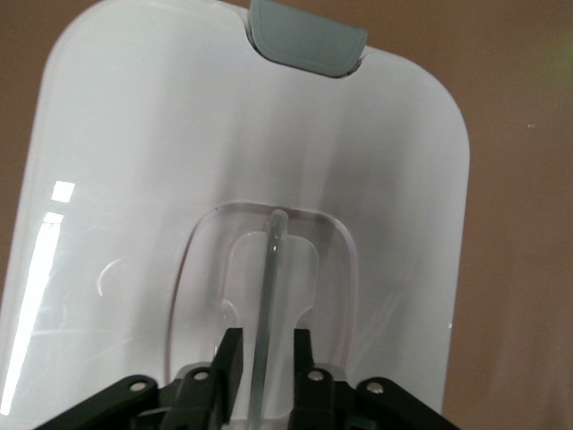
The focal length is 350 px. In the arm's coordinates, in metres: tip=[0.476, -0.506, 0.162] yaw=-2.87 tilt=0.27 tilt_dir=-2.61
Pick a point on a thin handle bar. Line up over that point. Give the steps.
Thin handle bar: pixel (273, 260)
Where the gripper would land: (258, 332)
Gap right in the picture: about 0.011 m
Gap up in the picture: about 0.037 m
Picture right, in the arm's axes = (cos(yaw), sin(yaw)) = (cos(-2.87), sin(-2.87)) = (-0.963, -0.268)
Picture up, in the arm's axes = (-sin(yaw), cos(yaw)) = (0.268, -0.963)
Move = gap right * picture right + gap up * picture up = 0.011 * (-0.963, -0.268) + 0.037 * (0.268, -0.963) = (-0.001, -0.039) m
Goal = tip + move = (0.476, -0.506) + (-0.001, -0.039) = (0.475, -0.545) m
Length of the move = sqrt((-0.001)^2 + (-0.039)^2) = 0.039 m
Lined up already (within 0.02 m)? 0.039 >= 0.02, so no
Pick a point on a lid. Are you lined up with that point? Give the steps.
Lid: pixel (161, 134)
Where the gripper would land: (258, 332)
Gap right in the picture: about -0.050 m
Gap up in the picture: about 0.111 m
Picture right, in the arm's axes = (cos(yaw), sin(yaw)) = (cos(-2.87), sin(-2.87)) = (-0.963, -0.268)
Picture up, in the arm's axes = (-sin(yaw), cos(yaw)) = (0.268, -0.963)
Move = gap right * picture right + gap up * picture up = -0.050 * (-0.963, -0.268) + 0.111 * (0.268, -0.963) = (0.078, -0.093) m
Goal = tip + move = (0.476, -0.506) + (0.078, -0.093) = (0.554, -0.599) m
Length of the move = sqrt(0.078^2 + (-0.093)^2) = 0.121 m
Lined up (within 0.02 m)? 0.121 >= 0.02, so no
